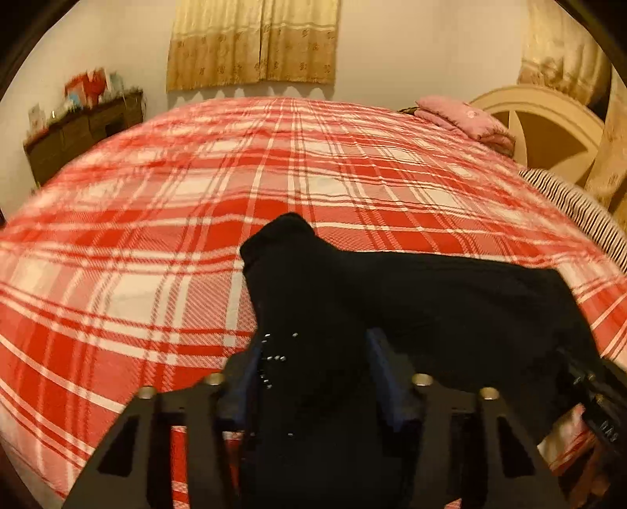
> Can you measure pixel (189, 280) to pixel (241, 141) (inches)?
13.7
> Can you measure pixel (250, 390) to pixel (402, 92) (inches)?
97.4
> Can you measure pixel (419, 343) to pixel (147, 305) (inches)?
6.9
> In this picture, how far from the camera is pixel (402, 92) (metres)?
1.678
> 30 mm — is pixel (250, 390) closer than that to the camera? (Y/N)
N.
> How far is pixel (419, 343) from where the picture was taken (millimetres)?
118
